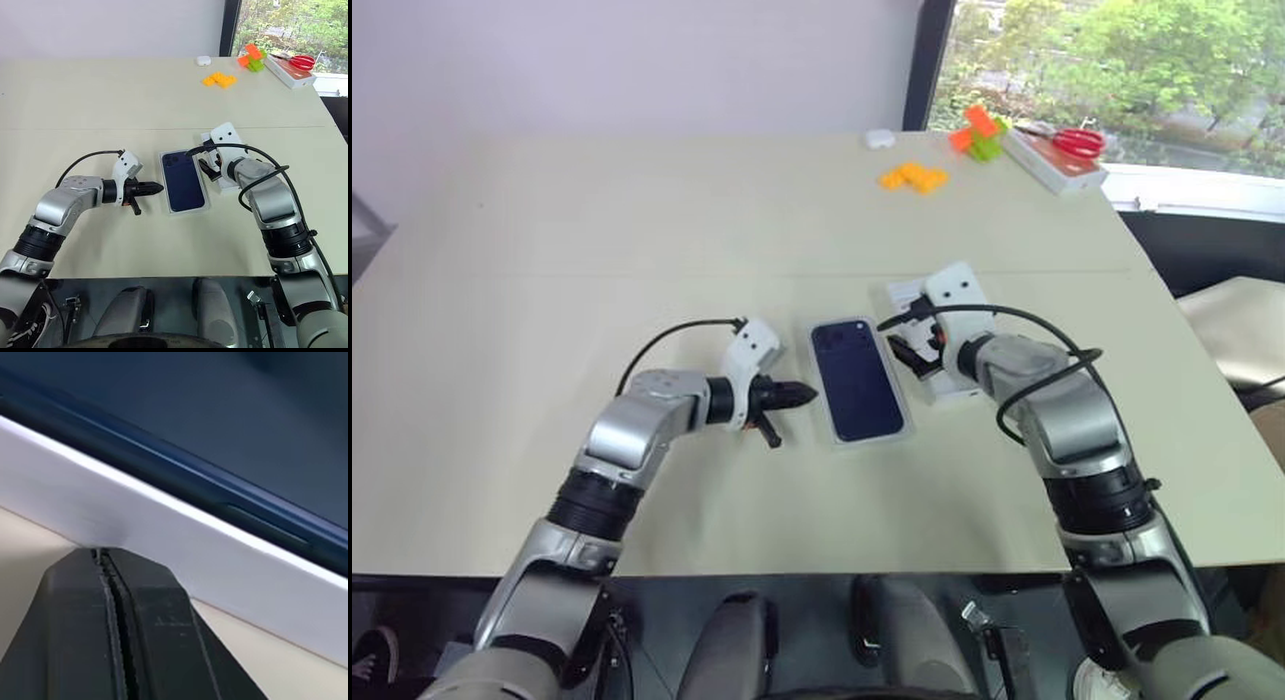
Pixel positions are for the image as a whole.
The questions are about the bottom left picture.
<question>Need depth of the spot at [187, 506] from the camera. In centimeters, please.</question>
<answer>8.9</answer>
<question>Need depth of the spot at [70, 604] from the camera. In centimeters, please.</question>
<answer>7.8</answer>
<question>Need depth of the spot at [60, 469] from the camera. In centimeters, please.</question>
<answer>8.5</answer>
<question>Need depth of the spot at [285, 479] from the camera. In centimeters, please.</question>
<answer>10.0</answer>
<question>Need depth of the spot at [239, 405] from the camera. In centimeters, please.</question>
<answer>10.5</answer>
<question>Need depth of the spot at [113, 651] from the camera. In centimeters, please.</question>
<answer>6.9</answer>
